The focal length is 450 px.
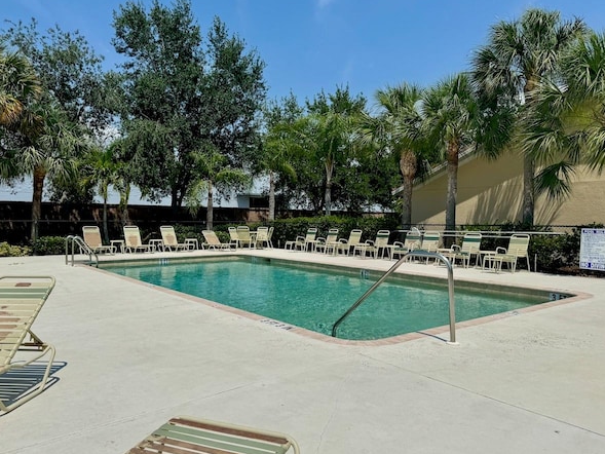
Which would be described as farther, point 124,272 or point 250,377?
point 124,272

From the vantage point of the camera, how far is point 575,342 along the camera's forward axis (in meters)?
5.45

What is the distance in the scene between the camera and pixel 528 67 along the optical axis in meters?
14.6

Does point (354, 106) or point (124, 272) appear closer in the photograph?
point (124, 272)

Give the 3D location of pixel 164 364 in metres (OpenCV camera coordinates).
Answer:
(-1.37, 1.36, 4.48)

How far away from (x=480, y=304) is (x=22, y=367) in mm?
8191

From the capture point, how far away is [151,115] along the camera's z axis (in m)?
22.1

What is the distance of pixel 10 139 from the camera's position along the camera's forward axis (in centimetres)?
1915

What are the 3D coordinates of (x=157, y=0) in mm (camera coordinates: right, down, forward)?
(-6992, -10924, 21998)

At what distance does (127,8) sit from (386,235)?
16.7m

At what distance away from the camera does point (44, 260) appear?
49.2ft

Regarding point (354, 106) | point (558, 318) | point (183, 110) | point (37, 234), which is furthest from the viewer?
point (354, 106)

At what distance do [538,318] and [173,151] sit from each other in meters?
18.5

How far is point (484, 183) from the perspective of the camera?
18.8 m

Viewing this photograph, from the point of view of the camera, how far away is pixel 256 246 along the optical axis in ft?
68.7

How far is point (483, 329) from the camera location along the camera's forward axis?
20.0ft

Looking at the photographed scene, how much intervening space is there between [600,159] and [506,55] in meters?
5.28

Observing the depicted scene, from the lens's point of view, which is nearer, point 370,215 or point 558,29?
point 558,29

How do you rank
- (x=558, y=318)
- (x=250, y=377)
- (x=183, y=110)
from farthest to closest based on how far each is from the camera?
(x=183, y=110), (x=558, y=318), (x=250, y=377)

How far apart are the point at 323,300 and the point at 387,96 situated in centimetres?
1095

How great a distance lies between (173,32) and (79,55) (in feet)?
14.7

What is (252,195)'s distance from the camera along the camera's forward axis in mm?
30944

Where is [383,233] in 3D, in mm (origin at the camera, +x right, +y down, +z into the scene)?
(3047, 254, 17123)
